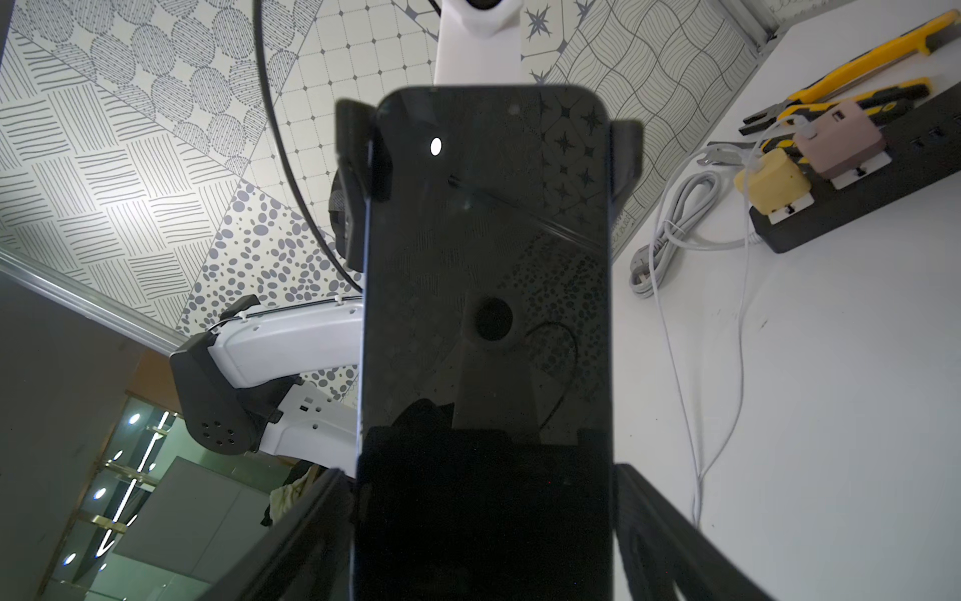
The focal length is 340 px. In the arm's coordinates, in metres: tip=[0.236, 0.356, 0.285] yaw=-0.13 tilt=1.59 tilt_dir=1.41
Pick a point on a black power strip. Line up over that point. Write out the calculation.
Black power strip: at (839, 205)
Spot straight below the gripper: (478, 486)
Gap right in the picture ≈ 0.222 m
Gap up in the picture ≈ 0.245 m
Picture right, in the arm's axes = (cos(yaw), sin(yaw)) = (cos(-0.13), sin(-0.13)) = (0.992, -0.130)
Picture up, in the arm's axes = (-sin(yaw), cos(yaw)) = (0.130, 0.992)
Move = gap right × picture right + gap up × picture up = 0.222 × (0.992, -0.130) + 0.245 × (0.130, 0.992) = (0.252, 0.214) m
New position = tip + move = (0.236, 0.356) + (0.252, 0.214) = (0.488, 0.570) m
Length of the move = √(0.252² + 0.214²) = 0.331 m
Lined up to begin with (within 0.02 m)? 0.331 ≥ 0.02, so no
